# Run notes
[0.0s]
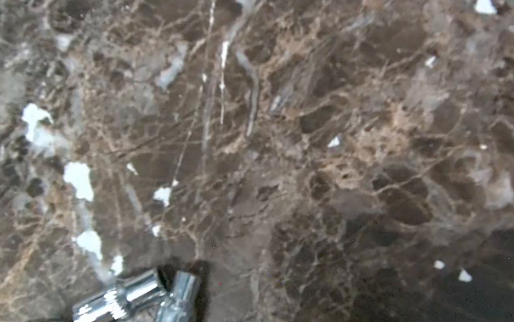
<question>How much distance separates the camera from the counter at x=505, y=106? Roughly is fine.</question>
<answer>Approx. 11 centimeters.</answer>
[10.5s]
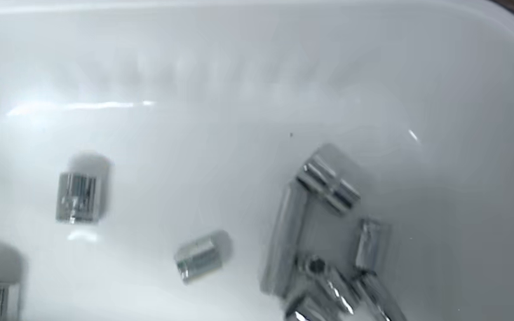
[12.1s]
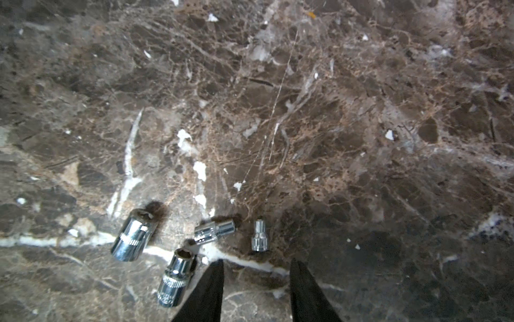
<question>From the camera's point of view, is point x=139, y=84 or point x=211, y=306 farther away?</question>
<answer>Point x=139, y=84.</answer>
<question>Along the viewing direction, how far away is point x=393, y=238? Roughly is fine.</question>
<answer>Approx. 13 centimeters.</answer>
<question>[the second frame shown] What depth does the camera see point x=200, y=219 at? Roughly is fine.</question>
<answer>Approx. 20 centimeters.</answer>
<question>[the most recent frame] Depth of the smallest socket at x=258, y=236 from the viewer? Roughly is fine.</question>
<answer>Approx. 12 centimeters.</answer>
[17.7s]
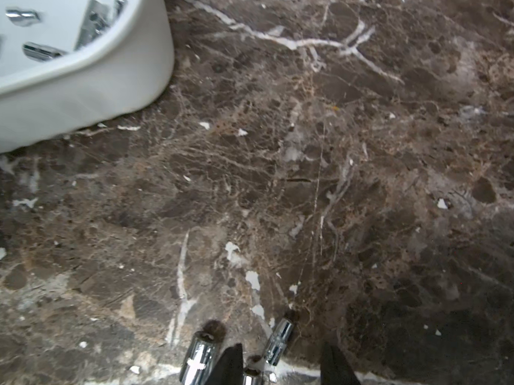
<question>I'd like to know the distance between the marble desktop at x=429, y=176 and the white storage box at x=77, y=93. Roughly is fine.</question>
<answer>Approx. 23 centimeters.</answer>
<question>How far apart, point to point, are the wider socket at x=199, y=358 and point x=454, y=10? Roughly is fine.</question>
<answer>Approx. 30 centimeters.</answer>
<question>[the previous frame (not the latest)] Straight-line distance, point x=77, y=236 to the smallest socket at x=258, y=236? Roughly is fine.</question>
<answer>Approx. 12 centimeters.</answer>
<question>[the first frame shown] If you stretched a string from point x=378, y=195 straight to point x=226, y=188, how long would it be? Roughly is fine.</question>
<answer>Approx. 5 centimeters.</answer>
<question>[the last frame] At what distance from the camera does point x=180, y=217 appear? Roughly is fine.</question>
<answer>Approx. 19 centimeters.</answer>
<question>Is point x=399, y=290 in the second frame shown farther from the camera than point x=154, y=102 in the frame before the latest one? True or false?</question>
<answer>True.</answer>
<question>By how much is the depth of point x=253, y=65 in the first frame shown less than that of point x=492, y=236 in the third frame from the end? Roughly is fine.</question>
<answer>6 centimeters.</answer>
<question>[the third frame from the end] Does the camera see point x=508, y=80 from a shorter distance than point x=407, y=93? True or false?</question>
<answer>True.</answer>
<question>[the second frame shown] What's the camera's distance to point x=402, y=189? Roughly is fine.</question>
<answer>Approx. 21 centimeters.</answer>
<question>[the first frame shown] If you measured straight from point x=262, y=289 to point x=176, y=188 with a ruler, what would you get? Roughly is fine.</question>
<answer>Approx. 4 centimeters.</answer>
